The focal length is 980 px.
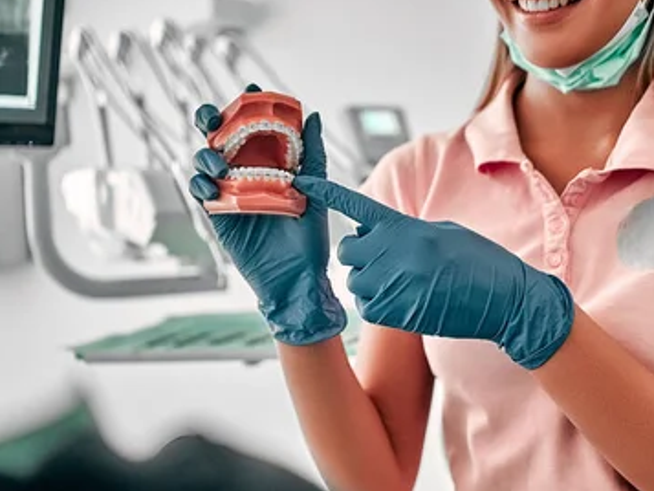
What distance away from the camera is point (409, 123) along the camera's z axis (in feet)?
5.08

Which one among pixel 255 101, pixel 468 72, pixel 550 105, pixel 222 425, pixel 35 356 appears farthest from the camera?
pixel 35 356

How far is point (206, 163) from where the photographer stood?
765 mm

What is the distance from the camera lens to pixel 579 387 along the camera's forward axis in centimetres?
78

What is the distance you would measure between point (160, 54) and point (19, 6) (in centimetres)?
104

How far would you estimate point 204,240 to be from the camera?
1732 mm

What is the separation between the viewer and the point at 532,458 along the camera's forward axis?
35.4 inches

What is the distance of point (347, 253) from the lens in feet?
2.59

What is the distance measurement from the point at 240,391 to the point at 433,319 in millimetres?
937

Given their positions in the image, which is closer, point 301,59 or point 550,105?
point 550,105

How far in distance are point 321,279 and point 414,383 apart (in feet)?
0.72

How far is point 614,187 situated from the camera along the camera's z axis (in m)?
0.93

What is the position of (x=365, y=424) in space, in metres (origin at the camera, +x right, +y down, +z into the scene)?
(0.04, 0.17, 0.94)

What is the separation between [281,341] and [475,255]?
0.20 metres

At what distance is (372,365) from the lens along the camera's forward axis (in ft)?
3.31

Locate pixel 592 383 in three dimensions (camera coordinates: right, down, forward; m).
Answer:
(0.21, 0.11, 0.78)

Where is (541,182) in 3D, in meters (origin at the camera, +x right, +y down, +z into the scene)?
(0.21, -0.06, 0.95)

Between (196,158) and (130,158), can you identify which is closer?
(196,158)

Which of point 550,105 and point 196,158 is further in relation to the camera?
point 550,105

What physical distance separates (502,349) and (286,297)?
0.19 metres

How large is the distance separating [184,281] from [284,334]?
0.93m

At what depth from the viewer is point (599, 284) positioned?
90 centimetres

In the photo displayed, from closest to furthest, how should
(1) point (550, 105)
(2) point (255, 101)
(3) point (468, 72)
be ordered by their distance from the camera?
1. (2) point (255, 101)
2. (1) point (550, 105)
3. (3) point (468, 72)
